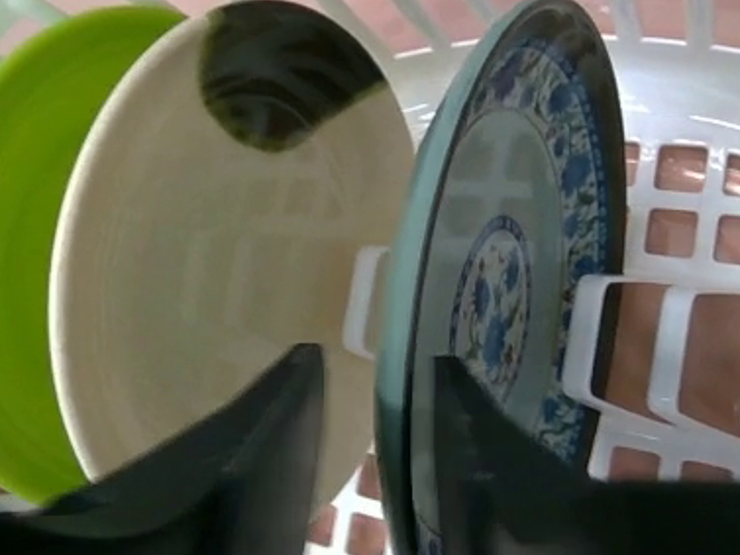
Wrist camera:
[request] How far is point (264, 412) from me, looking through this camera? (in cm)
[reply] Point (264, 412) sits about 10.8 cm away.
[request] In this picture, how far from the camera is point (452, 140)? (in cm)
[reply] Approximately 12.8 cm.
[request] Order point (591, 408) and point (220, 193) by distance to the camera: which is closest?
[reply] Point (220, 193), I think.
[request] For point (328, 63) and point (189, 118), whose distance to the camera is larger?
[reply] I think point (328, 63).
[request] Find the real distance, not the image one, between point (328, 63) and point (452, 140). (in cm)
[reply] About 10.3 cm, straight-line.
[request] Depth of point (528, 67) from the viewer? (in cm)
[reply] It's about 17.3 cm away.
